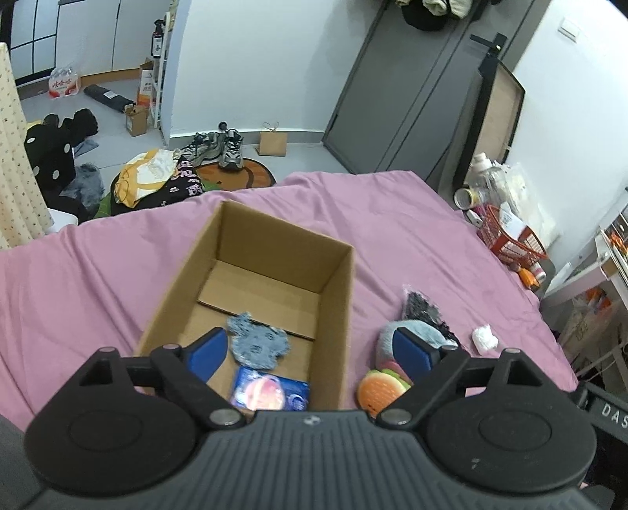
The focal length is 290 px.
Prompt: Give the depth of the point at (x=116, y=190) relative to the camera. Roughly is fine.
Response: 76 cm

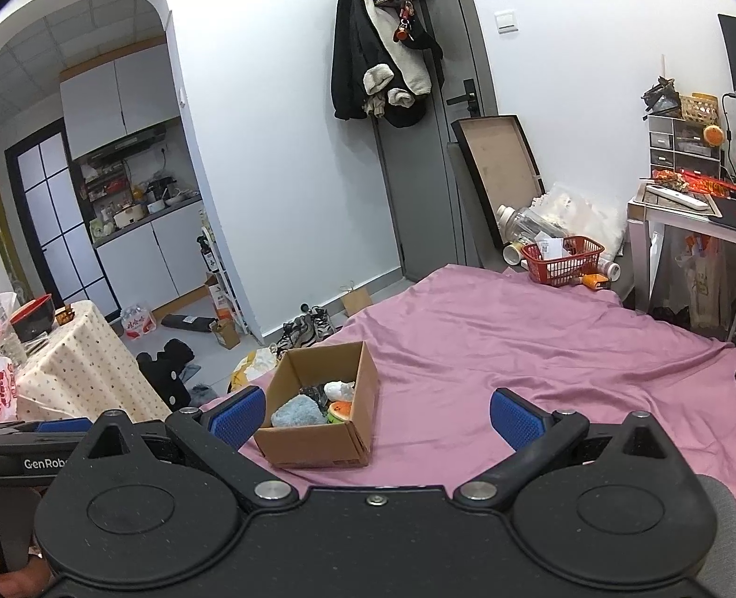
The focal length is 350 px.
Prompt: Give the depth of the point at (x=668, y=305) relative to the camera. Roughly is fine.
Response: 80 cm

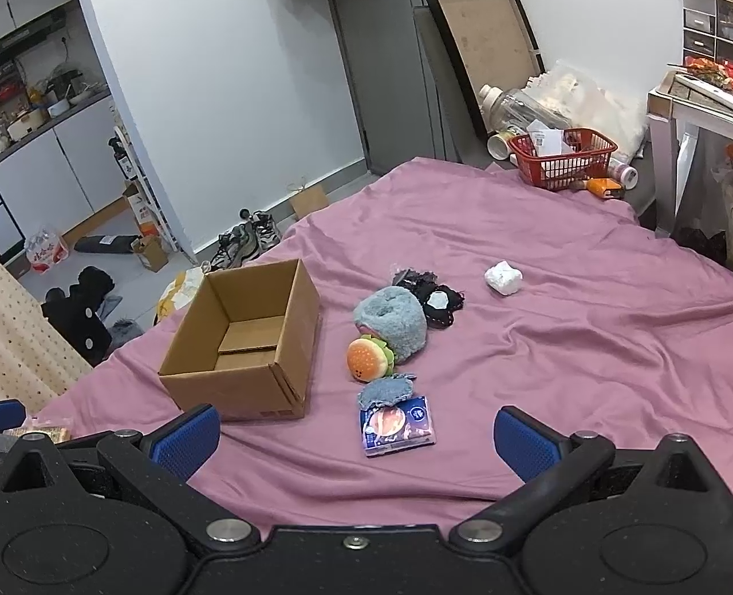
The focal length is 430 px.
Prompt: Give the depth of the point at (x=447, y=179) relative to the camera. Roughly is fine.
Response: 78 cm

